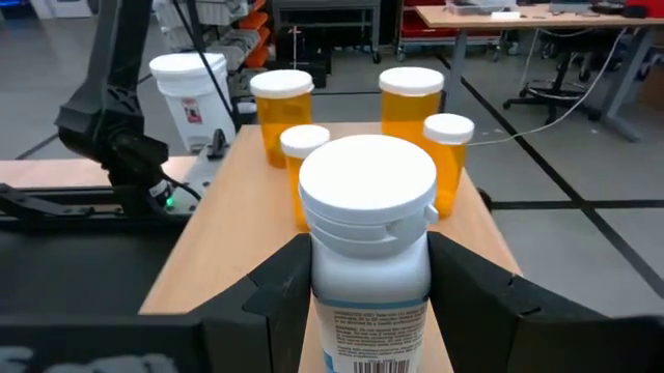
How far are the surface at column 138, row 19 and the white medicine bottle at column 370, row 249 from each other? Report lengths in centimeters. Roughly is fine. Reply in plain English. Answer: From the surface at column 138, row 19 to the white medicine bottle at column 370, row 249 it is 41 centimeters.
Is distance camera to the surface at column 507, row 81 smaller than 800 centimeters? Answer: yes
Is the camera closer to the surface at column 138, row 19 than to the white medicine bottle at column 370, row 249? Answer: no
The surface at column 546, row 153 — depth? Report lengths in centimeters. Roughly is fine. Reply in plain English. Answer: The surface at column 546, row 153 is at a depth of 219 centimeters.
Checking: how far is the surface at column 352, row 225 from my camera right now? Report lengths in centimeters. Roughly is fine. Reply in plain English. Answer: The camera is separated from the surface at column 352, row 225 by 8 centimeters.
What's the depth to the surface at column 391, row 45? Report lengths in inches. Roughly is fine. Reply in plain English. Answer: Along the camera's viewing axis, the surface at column 391, row 45 is 163 inches out.
